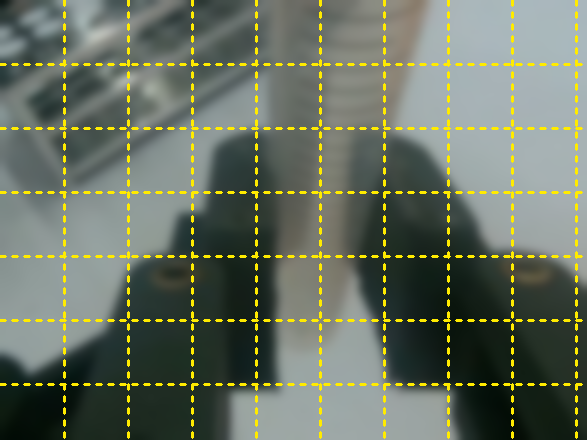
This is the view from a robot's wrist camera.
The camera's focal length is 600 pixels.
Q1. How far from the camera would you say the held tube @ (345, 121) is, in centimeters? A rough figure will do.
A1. 7cm

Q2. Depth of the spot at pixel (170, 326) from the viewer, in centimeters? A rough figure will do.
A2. 6cm

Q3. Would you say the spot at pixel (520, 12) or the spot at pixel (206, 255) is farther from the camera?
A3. The spot at pixel (520, 12)

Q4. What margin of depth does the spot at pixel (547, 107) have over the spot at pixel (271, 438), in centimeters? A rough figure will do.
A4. 9cm

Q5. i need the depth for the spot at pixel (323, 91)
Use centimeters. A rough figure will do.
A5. 7cm

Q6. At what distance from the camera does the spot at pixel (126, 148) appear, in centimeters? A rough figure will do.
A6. 35cm

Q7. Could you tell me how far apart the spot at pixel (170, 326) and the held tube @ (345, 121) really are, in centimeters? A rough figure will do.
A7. 3cm

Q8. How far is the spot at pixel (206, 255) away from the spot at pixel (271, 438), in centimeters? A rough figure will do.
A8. 16cm

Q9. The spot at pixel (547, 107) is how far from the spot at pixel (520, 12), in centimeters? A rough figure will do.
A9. 10cm

